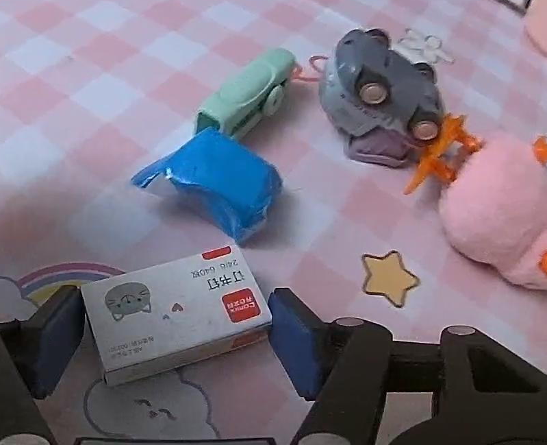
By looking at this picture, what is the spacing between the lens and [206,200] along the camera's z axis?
0.188 meters

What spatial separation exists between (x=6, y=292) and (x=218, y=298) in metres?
0.085

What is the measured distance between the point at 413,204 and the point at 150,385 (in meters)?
0.141

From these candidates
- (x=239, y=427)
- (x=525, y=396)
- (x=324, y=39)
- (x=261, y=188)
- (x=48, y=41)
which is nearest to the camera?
(x=525, y=396)

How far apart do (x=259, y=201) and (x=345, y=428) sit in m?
0.125

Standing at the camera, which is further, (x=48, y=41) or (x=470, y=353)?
(x=48, y=41)

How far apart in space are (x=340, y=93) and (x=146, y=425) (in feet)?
0.491

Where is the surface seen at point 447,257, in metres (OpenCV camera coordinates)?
(0.078, 0.016, 0.219)

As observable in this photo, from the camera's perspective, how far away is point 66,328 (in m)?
0.112

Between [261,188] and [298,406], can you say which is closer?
[298,406]

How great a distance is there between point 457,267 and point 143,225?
5.35 inches

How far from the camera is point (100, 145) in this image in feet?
0.697

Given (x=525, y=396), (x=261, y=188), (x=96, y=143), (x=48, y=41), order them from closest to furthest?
(x=525, y=396), (x=261, y=188), (x=96, y=143), (x=48, y=41)

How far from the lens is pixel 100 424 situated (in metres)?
0.147

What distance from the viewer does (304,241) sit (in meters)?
0.207

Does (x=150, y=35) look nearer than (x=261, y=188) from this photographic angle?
No

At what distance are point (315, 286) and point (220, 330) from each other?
0.072 m

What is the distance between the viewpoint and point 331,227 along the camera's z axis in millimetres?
214

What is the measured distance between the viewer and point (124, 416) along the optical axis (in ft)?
0.493

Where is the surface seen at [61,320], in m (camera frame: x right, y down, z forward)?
(-0.048, 0.023, 0.109)

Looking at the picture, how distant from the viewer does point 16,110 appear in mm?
214

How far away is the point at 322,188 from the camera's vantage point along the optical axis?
0.738 feet

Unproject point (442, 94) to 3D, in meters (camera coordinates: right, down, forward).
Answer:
(0.105, -0.074, 0.293)
